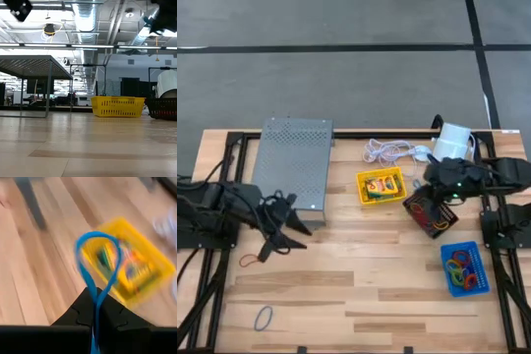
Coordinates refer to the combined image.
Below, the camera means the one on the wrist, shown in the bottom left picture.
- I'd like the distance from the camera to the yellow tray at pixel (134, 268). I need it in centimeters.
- Roughly 30.7 centimeters.
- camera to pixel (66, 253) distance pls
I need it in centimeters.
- Depth: 37.8 centimeters.
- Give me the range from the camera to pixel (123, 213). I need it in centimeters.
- The depth is 41.7 centimeters.
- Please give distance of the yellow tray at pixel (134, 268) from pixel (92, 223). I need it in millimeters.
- Approximately 172 millimeters.
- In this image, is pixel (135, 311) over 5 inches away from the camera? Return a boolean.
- true
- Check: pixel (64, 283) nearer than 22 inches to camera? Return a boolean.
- true
